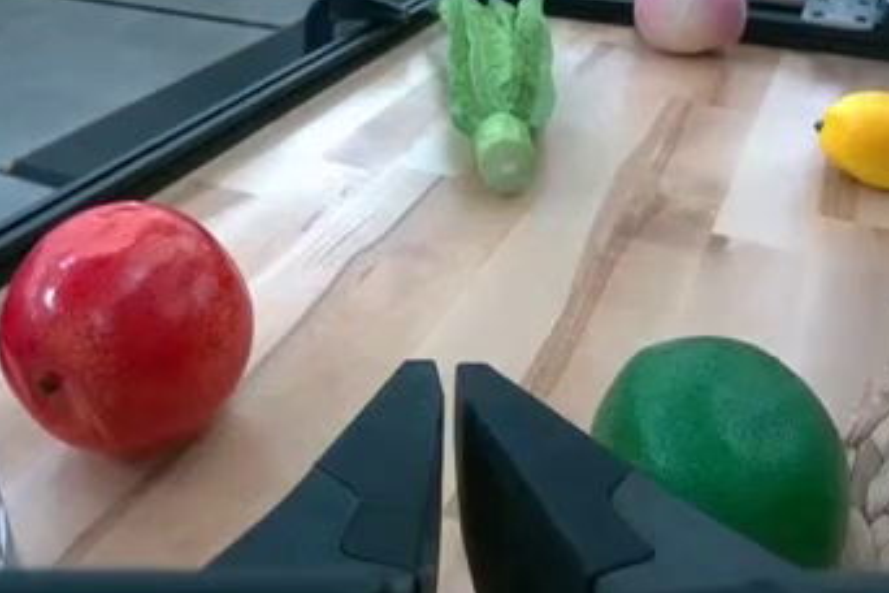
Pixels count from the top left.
To pick up the red apple at [131, 310], how wide is it across?
79mm, roughly.

The green lime at [713, 420] is how far from the camera?
Looks like 213mm.

How far from the camera would you say the red apple at [131, 310] is?
It's about 252mm away.

